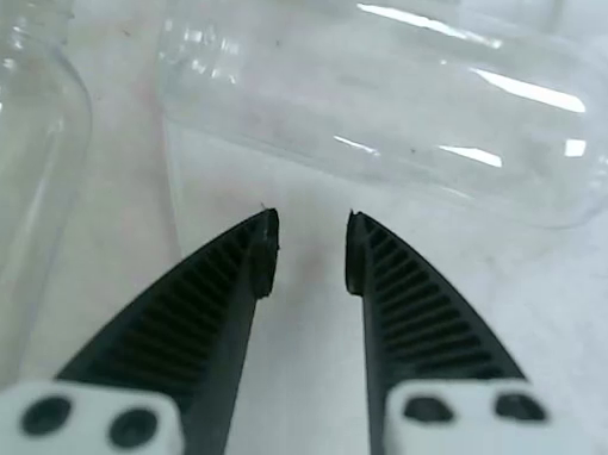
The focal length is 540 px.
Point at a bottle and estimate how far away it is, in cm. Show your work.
Position in the image: (346, 76)
Opposite edges: (402, 186), (455, 8)
Span in the image = √((455 - 402)² + (186 - 8)²) = 186 px
True span ≈ 6.1 cm
Depth = focal length · true span / span in the image = 540 · 6.1 / 186 = 17.7 cm
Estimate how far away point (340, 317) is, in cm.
17.6
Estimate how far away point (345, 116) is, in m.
0.18
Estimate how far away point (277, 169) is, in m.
0.18
